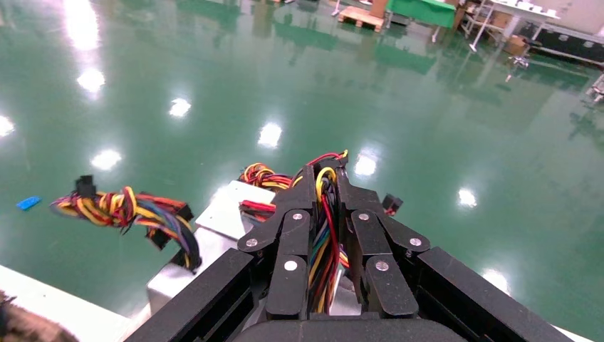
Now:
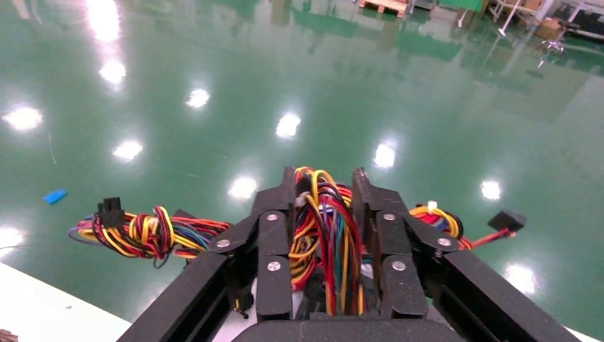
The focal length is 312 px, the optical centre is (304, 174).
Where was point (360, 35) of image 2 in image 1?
[340, 49]
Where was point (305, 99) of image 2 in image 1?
[285, 109]
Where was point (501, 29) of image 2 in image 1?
[472, 45]
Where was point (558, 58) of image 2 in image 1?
[524, 72]
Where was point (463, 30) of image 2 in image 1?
[437, 45]
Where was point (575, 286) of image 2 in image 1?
[538, 285]
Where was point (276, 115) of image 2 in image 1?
[257, 125]
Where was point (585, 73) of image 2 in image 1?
[549, 88]
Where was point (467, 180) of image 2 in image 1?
[444, 189]
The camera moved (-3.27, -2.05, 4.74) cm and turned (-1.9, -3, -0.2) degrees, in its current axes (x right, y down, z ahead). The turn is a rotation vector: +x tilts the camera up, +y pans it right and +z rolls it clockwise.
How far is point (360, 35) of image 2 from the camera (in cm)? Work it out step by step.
Match in image 1: (340, 49)
Lens distortion: small
Without the rotation = (340, 49) rotated by (1.9, 3, 0.2) degrees = (358, 36)
Disparity in x = 358 - 360 = -2 px, too small to triangulate
Depth ≈ 418.7 cm
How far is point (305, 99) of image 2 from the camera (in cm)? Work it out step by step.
Match in image 1: (285, 109)
Lens distortion: small
Without the rotation = (285, 109) rotated by (1.9, 3, 0.2) degrees = (302, 98)
Disparity in x = 302 - 305 = -3 px, too small to triangulate
Depth ≈ 257.2 cm
